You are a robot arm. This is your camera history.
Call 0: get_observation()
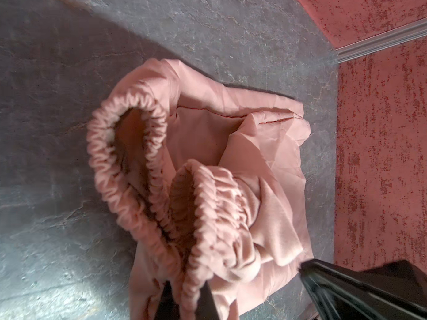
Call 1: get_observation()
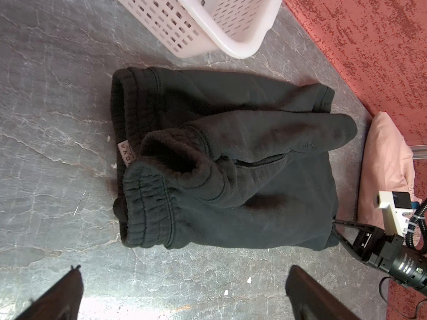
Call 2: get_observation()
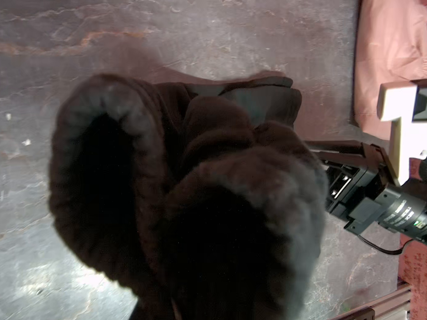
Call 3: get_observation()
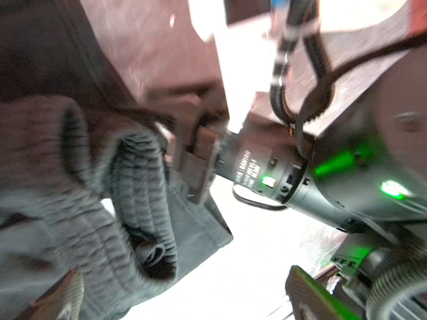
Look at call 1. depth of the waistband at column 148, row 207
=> 18.7cm
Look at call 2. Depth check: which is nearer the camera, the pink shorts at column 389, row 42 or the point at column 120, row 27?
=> the point at column 120, row 27
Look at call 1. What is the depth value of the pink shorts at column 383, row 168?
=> 59.3cm
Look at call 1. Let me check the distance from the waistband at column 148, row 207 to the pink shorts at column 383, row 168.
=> 63.6cm
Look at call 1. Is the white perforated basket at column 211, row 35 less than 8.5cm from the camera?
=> no
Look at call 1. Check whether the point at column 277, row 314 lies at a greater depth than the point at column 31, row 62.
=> yes
